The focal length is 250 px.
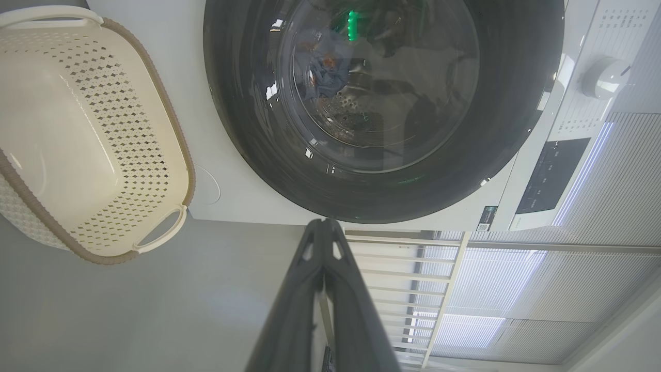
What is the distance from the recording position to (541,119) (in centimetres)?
35.8

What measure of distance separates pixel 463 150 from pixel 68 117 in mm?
614

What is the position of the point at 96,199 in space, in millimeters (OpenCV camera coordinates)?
(-406, 34, 424)

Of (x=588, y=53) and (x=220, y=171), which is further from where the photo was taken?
(x=220, y=171)

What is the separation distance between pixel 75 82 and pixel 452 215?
0.665 m

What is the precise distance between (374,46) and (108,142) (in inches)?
18.67

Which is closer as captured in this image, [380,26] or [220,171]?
[380,26]

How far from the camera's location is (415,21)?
34.5cm

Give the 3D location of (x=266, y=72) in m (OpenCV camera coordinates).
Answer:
(-0.095, -0.159, 0.372)

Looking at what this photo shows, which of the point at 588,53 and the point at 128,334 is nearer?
the point at 588,53

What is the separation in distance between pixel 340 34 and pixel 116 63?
0.325 metres

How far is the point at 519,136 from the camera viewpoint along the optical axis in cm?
32.7

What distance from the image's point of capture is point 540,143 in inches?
15.00

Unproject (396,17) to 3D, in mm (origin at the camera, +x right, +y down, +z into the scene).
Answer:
(92, -227, 348)

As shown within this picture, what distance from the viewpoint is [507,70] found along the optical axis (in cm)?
30.6

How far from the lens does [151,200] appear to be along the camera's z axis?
44.9 centimetres

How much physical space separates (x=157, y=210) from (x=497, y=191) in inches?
23.38

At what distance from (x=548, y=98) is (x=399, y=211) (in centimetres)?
26.7

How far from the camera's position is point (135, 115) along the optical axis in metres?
0.405

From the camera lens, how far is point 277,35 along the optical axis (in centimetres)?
34.8

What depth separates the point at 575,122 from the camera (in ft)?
1.179
